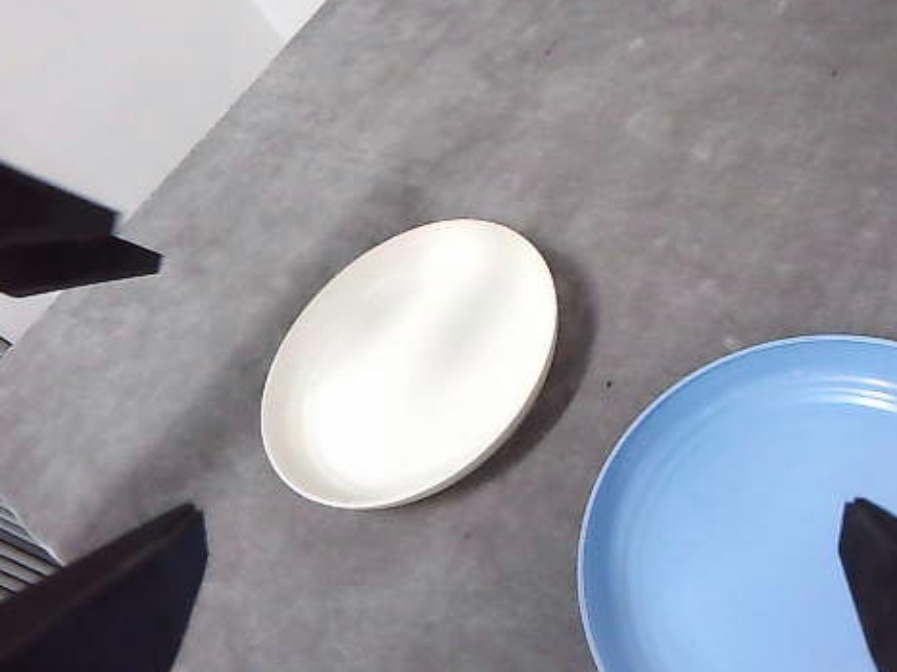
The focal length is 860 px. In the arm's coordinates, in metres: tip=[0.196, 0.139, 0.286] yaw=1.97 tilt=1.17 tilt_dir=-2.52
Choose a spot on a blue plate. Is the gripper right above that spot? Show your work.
Blue plate: at (757, 536)
Where the gripper would land: below the image
Gap right in the image ≈ -0.013 m
Gap up in the image ≈ 0.125 m
Image right, in the arm's axes = (cos(yaw), sin(yaw)) = (cos(1.97), sin(1.97)) = (-0.389, 0.921)
Image up, in the arm's axes = (-sin(yaw), cos(yaw)) = (-0.921, -0.389)
Move = gap right * image right + gap up * image up = -0.013 * (-0.389, 0.921) + 0.125 * (-0.921, -0.389) = (-0.110, -0.061) m
Target = tip + move = (0.196, 0.139) + (-0.110, -0.061) = (0.086, 0.078) m
Distance to move = sqrt((-0.110)^2 + (-0.061)^2) = 0.126 m
Lined up (within 0.02 m)? 0.126 >= 0.02, so no
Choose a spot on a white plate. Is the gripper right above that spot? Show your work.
White plate: at (413, 360)
Where the gripper would land: below the image
Gap right in the image ≈ -0.194 m
Gap up in the image ≈ 0.277 m
Image right, in the arm's axes = (cos(yaw), sin(yaw)) = (cos(1.97), sin(1.97)) = (-0.389, 0.921)
Image up, in the arm's axes = (-sin(yaw), cos(yaw)) = (-0.921, -0.389)
Move = gap right * image right + gap up * image up = -0.194 * (-0.389, 0.921) + 0.277 * (-0.921, -0.389) = (-0.180, -0.286) m
Target = tip + move = (0.196, 0.139) + (-0.180, -0.286) = (0.016, -0.147) m
Distance to move = sqrt((-0.180)^2 + (-0.286)^2) = 0.338 m
Lined up (within 0.02 m)? 0.338 >= 0.02, so no
